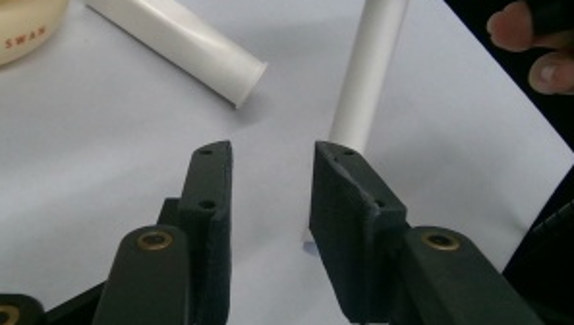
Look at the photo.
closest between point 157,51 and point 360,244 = point 360,244
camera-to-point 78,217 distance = 14.1 centimeters
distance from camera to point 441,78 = 36.8 centimeters
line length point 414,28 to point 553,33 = 23.8 centimeters
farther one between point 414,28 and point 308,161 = point 414,28
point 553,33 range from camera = 16.2 centimeters
